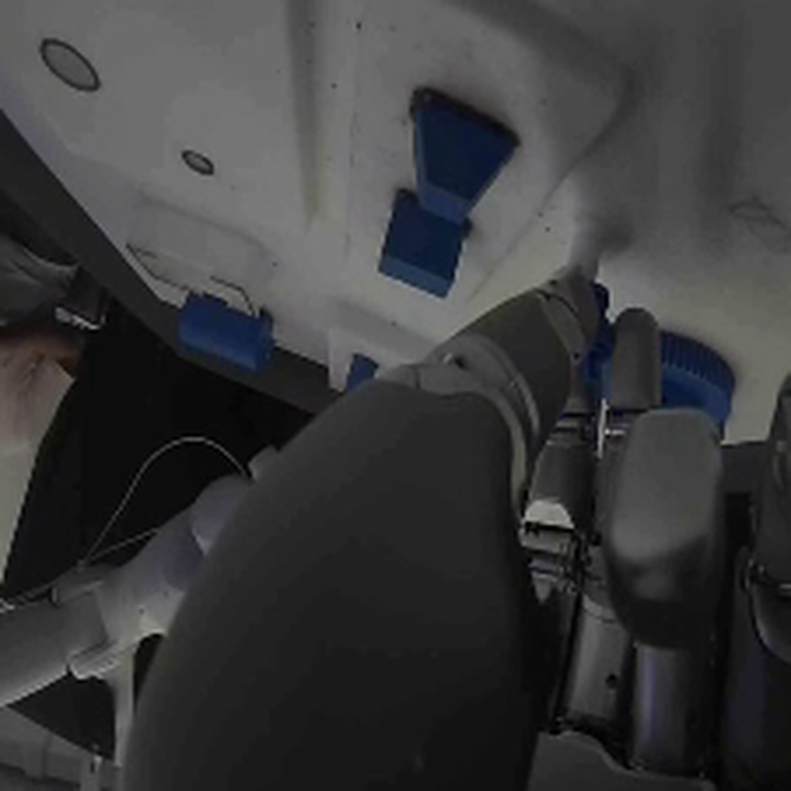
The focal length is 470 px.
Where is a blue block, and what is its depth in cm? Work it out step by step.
Location: (460, 152)
Endpoints: (424, 205), (470, 111)
Size in pixels = √((470 − 424)² + (205 − 111)²) = 105 px
True size ≈ 1.9 cm
Distance from the camera = focal length × true size ÷ size in pixels = 470 × 1.9 ÷ 105 = 8.5 cm
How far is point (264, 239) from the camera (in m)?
0.194
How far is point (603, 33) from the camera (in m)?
0.071
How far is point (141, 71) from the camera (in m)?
0.094
